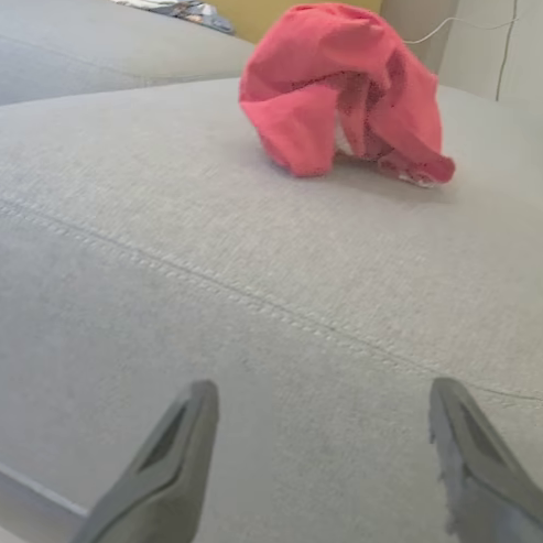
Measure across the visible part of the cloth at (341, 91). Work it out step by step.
Physical span ≈ 13.6 cm
Edge pixels: (240, 83), (435, 99)
Span in the image = √((435 − 240)² + (99 − 83)²) = 196 px
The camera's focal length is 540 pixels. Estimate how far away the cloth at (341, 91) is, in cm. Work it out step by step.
Distance from the camera = focal length × physical span ÷ span in the image = 540 × 13.6 ÷ 196 = 37.5 cm
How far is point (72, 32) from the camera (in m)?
0.799
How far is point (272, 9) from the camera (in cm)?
116.0
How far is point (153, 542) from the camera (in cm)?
7.8
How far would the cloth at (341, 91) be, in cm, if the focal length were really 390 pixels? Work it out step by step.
Distance from the camera = focal length × physical span ÷ span in the image = 390 × 13.6 ÷ 196 = 27.1 cm
